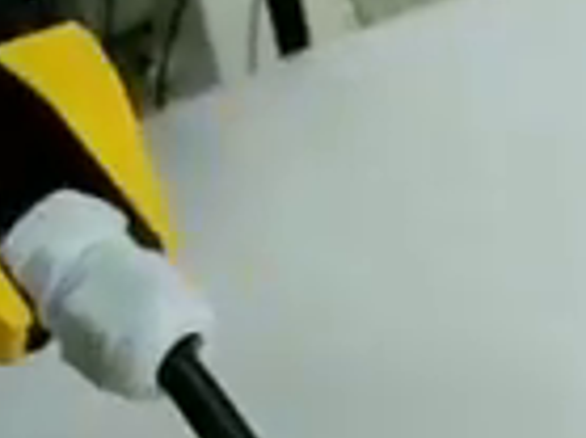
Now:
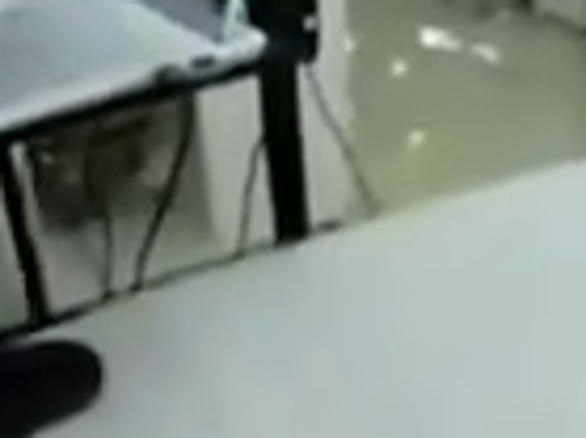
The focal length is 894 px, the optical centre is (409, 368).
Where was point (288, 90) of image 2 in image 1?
out of view
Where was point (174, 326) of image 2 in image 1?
[191, 130]
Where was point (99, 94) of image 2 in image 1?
out of view
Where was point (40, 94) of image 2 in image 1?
out of view
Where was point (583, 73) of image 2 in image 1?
out of view
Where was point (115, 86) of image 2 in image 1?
out of view
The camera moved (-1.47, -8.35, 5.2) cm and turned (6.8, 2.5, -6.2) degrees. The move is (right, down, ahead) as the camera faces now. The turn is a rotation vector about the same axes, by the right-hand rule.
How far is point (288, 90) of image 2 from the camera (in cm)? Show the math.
In image 1: out of view, so can't triangulate
Depth ≈ 70.9 cm
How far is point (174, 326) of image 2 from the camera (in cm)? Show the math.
In image 1: (191, 130)
Lens distortion: too large to triangulate
Depth ≈ 54.5 cm
